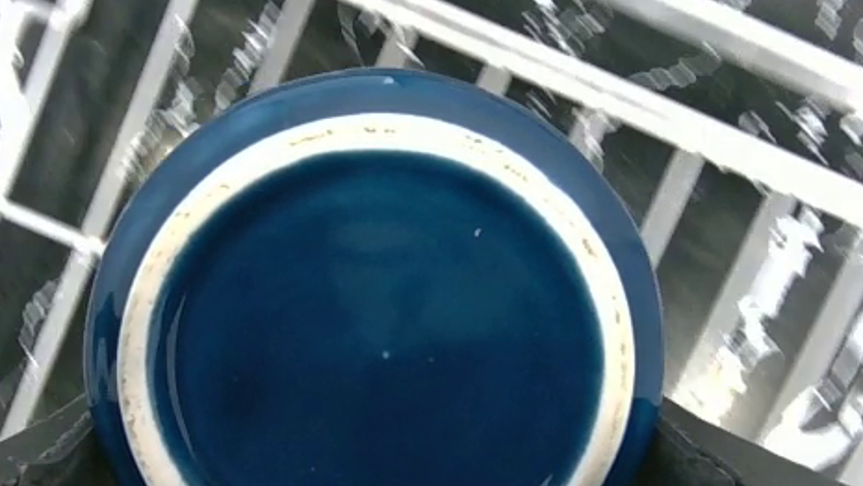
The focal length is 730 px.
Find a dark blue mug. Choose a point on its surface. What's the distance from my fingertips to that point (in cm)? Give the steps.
Where the fingertips would meet: at (381, 381), depth ≈ 14.9 cm
Dark blue mug: at (379, 344), depth ≈ 10.0 cm
Forward = object depth - fingertip depth = 10.0 - 14.9 = -4.9 cm
Right of the fingertips ≈ 0.0 cm
Down from the fingertips ≈ -1.1 cm
Straight-line distance = √(forward² + right² + down²) = √((-4.9)² + 0.0² + (-1.1)²) = 5.0 cm
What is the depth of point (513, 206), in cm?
9.4
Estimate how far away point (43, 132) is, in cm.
22.6
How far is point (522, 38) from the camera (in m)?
0.223
